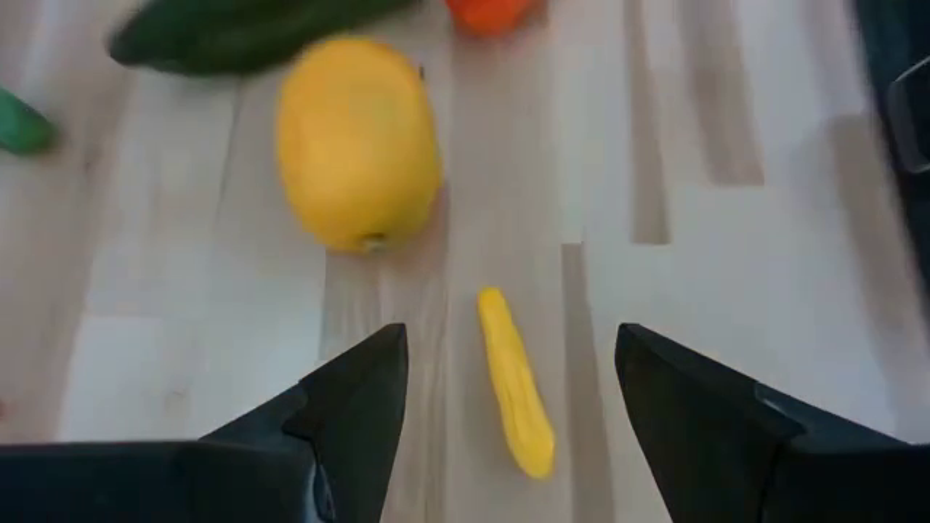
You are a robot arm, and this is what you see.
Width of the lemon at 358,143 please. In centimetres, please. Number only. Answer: 4.8
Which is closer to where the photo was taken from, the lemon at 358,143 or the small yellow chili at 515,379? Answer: lemon
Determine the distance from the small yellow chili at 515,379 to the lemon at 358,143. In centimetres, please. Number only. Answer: 8.9
